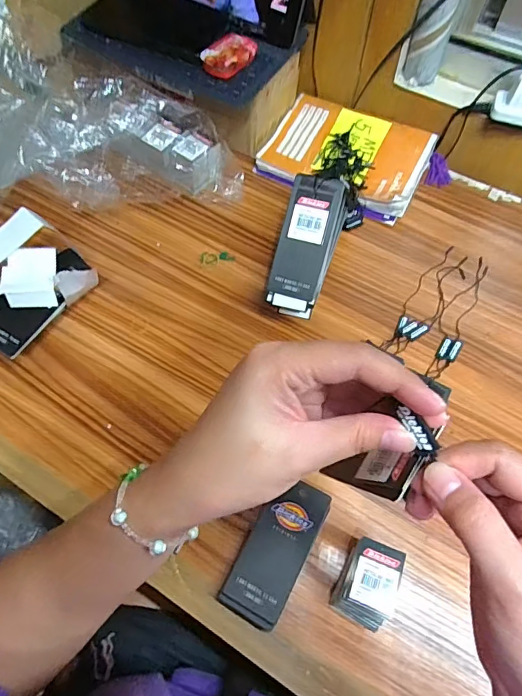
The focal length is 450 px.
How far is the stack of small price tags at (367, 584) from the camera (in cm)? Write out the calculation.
Edges: (387, 546), (352, 621)
Actual span: about 6.9 cm
Span in the image = sqrt((387 - 352)^2 + (621 - 546)^2) = 83 px
Distance = focal length * actual span / span in the image = 450 * 6.9 / 83 = 37.4 cm
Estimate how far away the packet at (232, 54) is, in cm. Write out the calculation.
Edges: (206, 73), (252, 39)
Actual span: about 6.7 cm
Span in the image = sqrt((252 - 206)^2 + (73 - 39)^2) = 57 px
Distance = focal length * actual span / span in the image = 450 * 6.7 / 57 = 52.9 cm
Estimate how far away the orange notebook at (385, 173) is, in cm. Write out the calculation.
Edges: (276, 128), (420, 180)
Actual span: about 20.5 cm
Span in the image = sqrt((420 - 276)^2 + (180 - 128)^2) = 153 px
Distance = focal length * actual span / span in the image = 450 * 20.5 / 153 = 60.3 cm
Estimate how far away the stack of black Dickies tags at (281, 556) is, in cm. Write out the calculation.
Edges: (308, 484), (242, 618)
Actual span: about 12.8 cm
Span in the image = sqrt((308 - 242)^2 + (618 - 484)^2) = 149 px
Distance = focal length * actual span / span in the image = 450 * 12.8 / 149 = 38.7 cm
